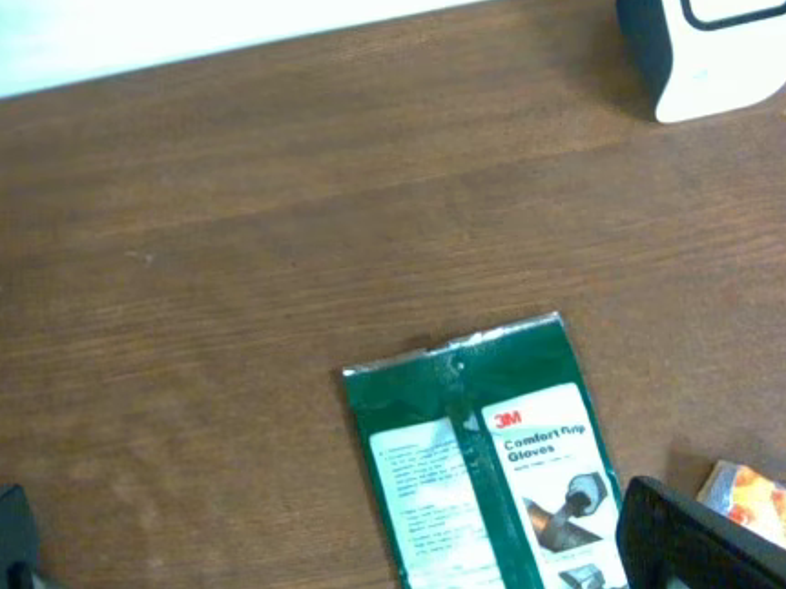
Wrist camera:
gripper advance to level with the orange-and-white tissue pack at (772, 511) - 6.3 inches
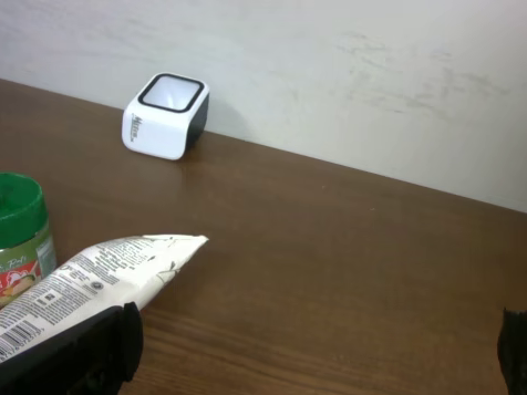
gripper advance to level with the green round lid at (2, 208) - 5.3 inches
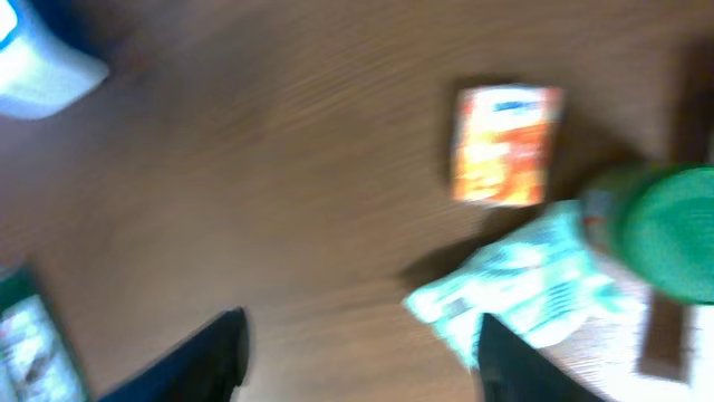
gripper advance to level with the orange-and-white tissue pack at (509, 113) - 6.5 inches
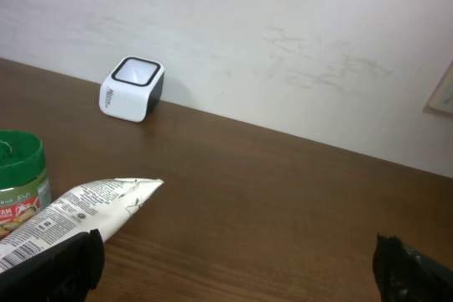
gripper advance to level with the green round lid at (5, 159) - 5.3 inches
